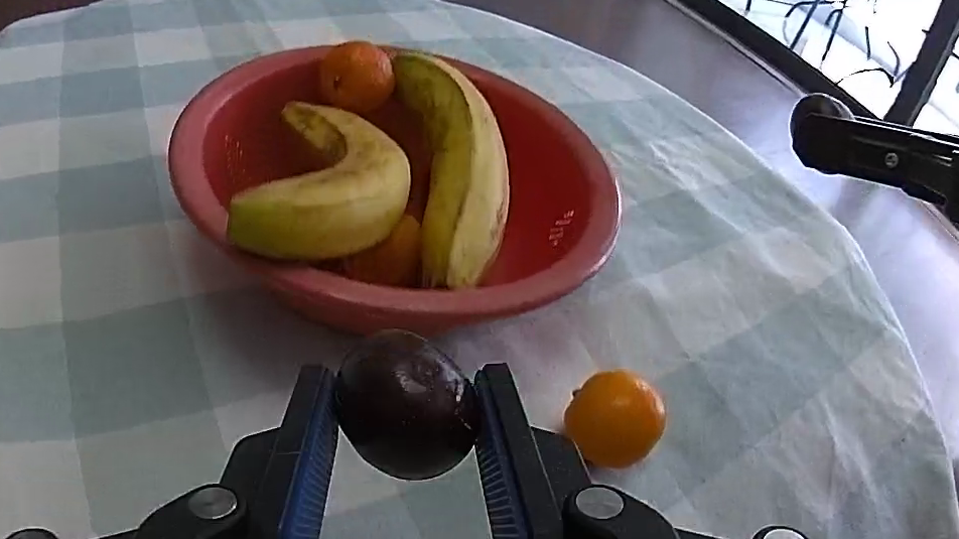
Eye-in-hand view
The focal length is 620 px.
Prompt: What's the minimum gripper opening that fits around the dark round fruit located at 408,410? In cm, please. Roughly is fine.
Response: 3cm.

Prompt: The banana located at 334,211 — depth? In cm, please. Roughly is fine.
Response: 20cm.

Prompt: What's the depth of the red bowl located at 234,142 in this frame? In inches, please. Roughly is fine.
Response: 11in.

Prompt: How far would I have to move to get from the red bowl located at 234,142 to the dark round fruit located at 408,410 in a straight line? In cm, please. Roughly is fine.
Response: 21cm.

